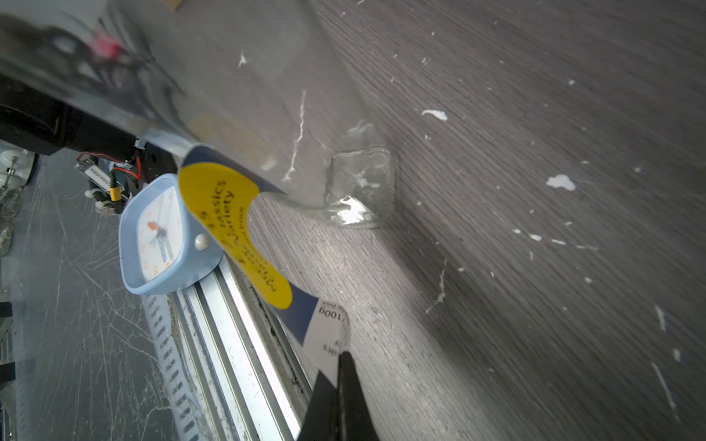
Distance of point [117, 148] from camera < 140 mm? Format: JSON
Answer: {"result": false}
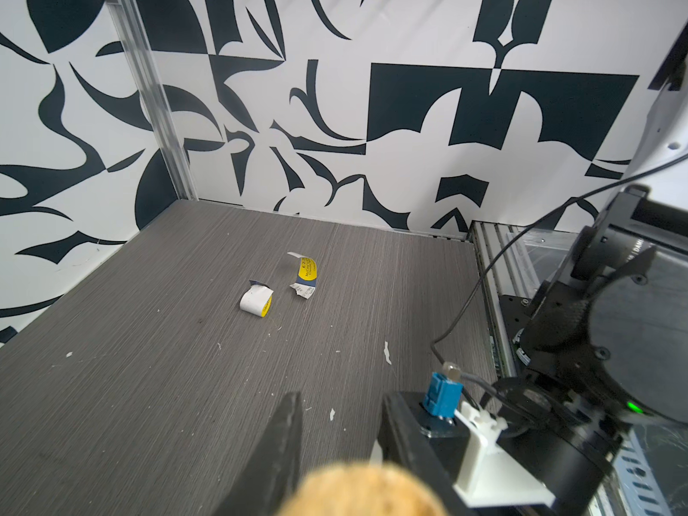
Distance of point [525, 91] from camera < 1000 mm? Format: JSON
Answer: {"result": true}
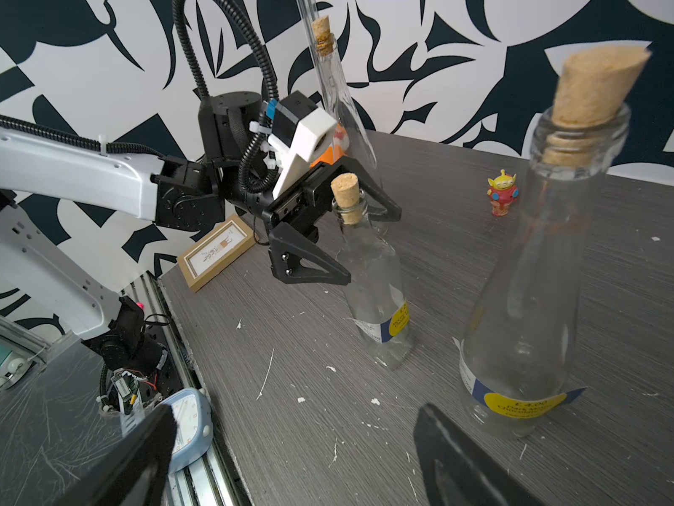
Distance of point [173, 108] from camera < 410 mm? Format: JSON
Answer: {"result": false}
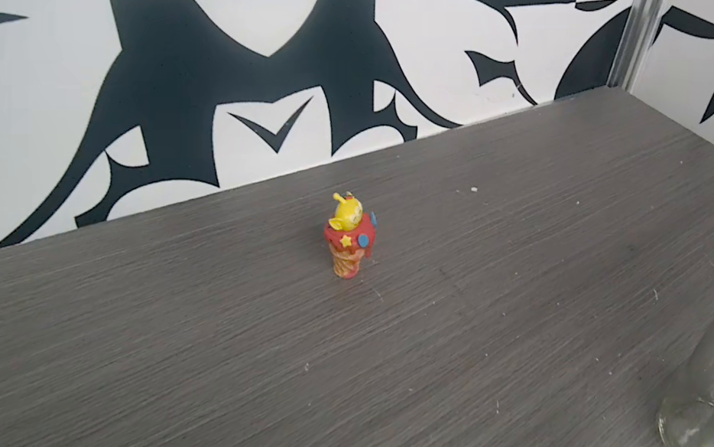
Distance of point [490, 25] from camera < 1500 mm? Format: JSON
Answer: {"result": true}
